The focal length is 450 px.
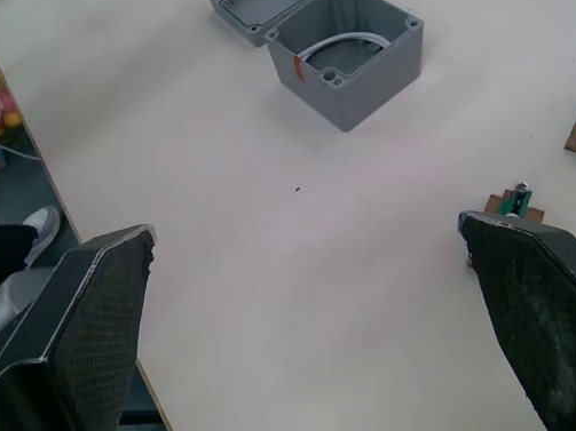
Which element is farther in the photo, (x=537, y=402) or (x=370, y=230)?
(x=370, y=230)

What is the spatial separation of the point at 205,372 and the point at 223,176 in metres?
0.127

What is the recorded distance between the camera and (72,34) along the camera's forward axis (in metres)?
0.436

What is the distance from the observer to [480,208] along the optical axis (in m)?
0.247

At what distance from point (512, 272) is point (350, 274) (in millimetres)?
164

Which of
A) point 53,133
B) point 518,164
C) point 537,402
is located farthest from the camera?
point 53,133

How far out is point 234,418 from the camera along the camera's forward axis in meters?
0.229

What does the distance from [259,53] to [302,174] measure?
0.129 metres

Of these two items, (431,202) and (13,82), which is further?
(13,82)

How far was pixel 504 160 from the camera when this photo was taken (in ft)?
0.847

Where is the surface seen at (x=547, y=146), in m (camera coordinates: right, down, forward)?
(0.148, -0.039, 0.255)

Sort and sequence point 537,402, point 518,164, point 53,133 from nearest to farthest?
1. point 537,402
2. point 518,164
3. point 53,133

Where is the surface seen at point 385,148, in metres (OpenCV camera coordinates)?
(0.061, -0.043, 0.284)

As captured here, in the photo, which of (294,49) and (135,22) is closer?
(294,49)

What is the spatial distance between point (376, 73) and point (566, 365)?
0.756 feet

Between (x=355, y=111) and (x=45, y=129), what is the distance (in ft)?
0.875

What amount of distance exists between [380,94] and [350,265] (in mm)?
117

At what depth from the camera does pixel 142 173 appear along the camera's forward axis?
0.325 metres

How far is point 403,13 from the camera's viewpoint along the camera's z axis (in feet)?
0.901

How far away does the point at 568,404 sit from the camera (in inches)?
2.76

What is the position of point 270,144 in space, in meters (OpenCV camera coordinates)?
(-0.012, -0.049, 0.309)

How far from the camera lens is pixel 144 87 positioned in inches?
14.58

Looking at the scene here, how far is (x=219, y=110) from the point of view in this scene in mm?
337
